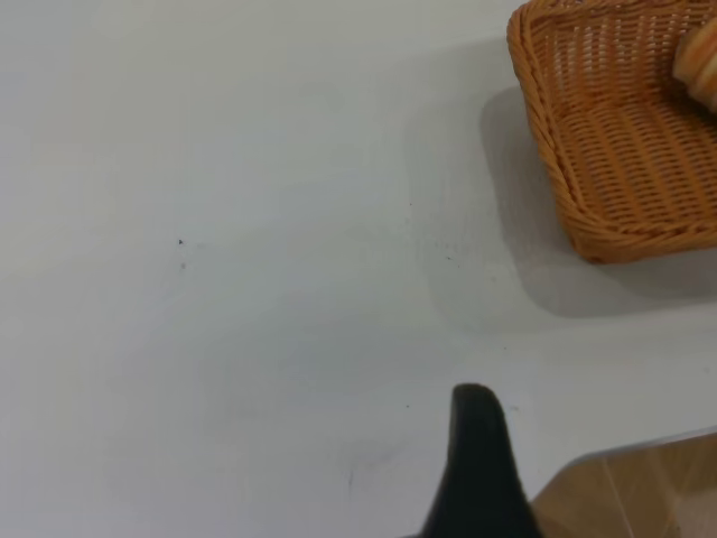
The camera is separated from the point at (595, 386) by 438 millimeters.
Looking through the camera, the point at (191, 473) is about 421 millimeters away.
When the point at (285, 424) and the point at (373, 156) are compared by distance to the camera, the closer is the point at (285, 424).
